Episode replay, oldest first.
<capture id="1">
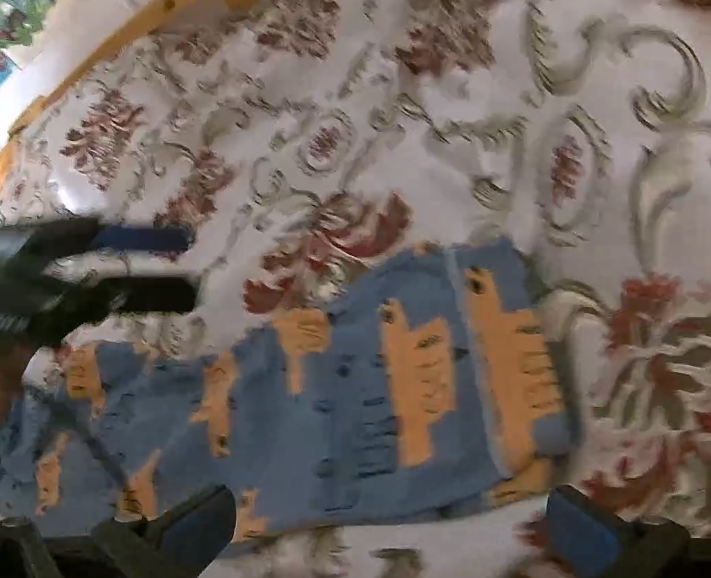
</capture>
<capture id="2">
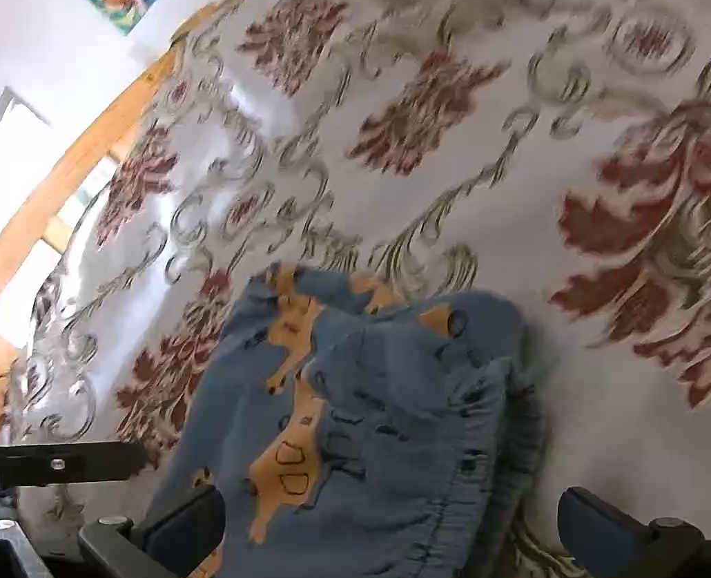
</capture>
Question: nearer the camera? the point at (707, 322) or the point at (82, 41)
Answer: the point at (707, 322)

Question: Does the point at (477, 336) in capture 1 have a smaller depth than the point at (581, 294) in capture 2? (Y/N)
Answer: N

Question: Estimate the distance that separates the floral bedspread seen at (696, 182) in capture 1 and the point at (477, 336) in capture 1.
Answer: about 13.1 centimetres

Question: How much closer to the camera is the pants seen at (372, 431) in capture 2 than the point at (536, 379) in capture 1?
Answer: 3.5 centimetres

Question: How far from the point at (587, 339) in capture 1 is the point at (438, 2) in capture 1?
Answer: about 42.7 centimetres

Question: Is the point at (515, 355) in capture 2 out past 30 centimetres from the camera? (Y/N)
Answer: N

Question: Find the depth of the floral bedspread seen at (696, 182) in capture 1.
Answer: about 17.2 centimetres

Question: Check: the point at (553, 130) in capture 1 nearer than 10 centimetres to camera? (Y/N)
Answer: N

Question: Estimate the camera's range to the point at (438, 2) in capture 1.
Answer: about 48.2 centimetres

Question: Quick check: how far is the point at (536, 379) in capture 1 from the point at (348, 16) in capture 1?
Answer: about 52.8 centimetres

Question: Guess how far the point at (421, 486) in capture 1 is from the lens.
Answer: about 22.1 centimetres

